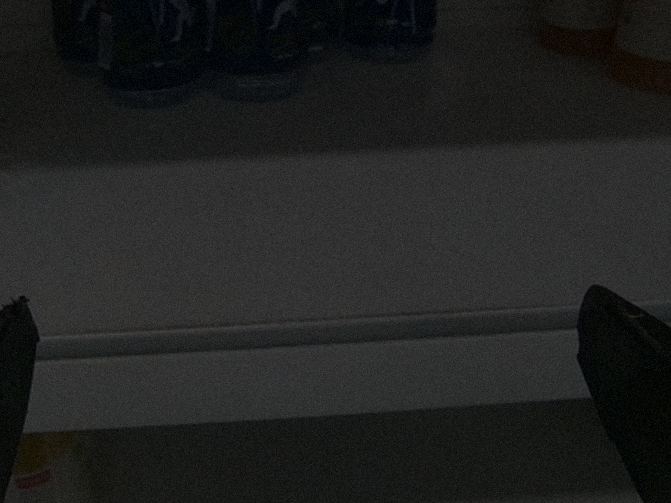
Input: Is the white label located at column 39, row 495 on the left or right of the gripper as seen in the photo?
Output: left
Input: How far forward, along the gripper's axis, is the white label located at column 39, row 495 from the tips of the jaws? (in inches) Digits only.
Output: 7.7
